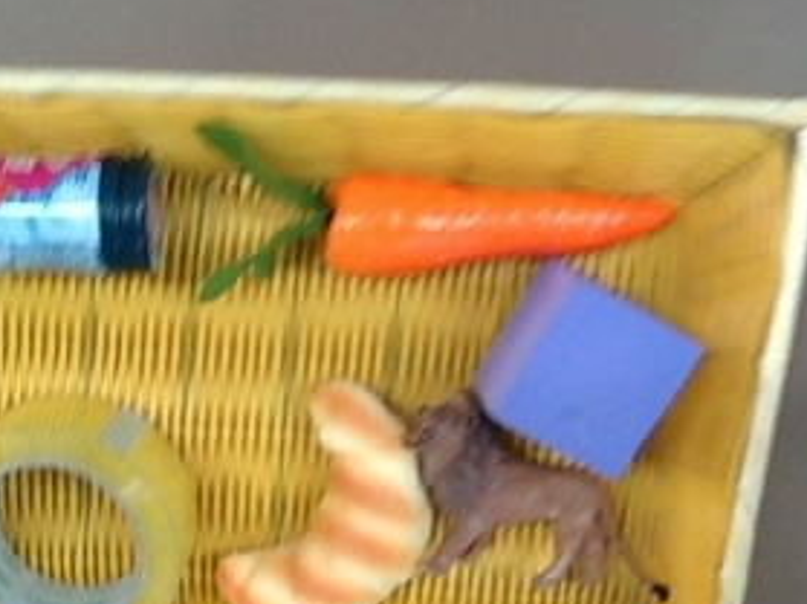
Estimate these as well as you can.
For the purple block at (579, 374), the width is 7.2 cm.
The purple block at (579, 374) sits 43.0 cm from the camera.
